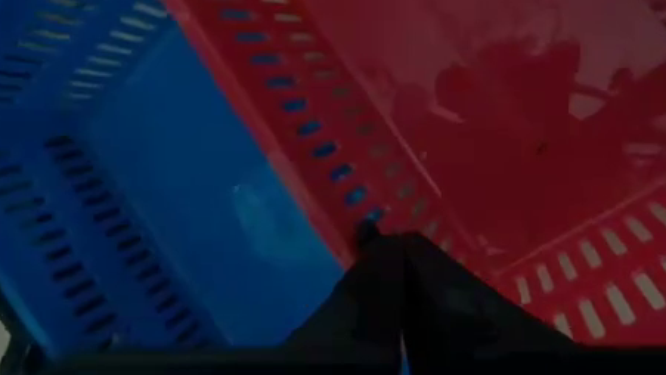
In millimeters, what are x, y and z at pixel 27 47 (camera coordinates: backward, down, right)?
(-170, -49, -106)

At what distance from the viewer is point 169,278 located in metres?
0.22

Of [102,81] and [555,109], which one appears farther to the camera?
[102,81]

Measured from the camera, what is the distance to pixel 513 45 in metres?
0.15

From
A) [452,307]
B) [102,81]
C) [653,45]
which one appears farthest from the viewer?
[102,81]

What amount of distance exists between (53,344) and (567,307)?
0.596 feet

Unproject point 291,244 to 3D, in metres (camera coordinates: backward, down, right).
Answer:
(-0.197, 0.023, -0.016)

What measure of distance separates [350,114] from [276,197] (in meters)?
0.05

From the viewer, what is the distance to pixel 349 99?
0.530 feet

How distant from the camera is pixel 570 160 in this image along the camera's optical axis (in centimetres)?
15.6

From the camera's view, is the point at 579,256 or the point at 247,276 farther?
the point at 247,276

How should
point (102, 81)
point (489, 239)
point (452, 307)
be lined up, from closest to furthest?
point (452, 307) → point (489, 239) → point (102, 81)

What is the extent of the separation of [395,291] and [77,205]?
0.598 feet

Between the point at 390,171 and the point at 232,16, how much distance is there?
6.8 cm

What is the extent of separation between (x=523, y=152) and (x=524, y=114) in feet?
0.04

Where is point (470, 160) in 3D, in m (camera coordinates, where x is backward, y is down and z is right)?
(-0.168, -0.010, 0.049)

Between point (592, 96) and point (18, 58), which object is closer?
point (592, 96)

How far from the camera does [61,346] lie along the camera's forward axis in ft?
0.61

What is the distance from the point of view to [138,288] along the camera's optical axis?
21.3 centimetres

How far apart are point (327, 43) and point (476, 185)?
7.4cm

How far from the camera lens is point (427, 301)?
75 mm

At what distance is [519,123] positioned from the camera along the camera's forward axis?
0.524 ft

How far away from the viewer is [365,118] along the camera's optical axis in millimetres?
165
